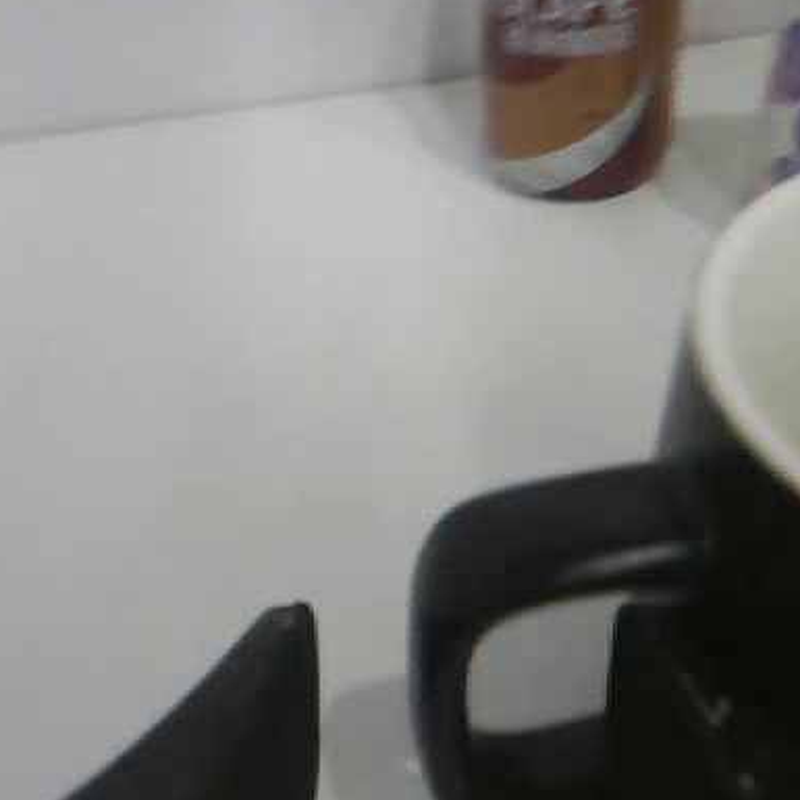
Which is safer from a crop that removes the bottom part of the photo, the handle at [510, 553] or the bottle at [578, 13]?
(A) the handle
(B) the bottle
(B)
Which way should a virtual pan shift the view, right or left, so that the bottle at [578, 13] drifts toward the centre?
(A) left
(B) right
(B)
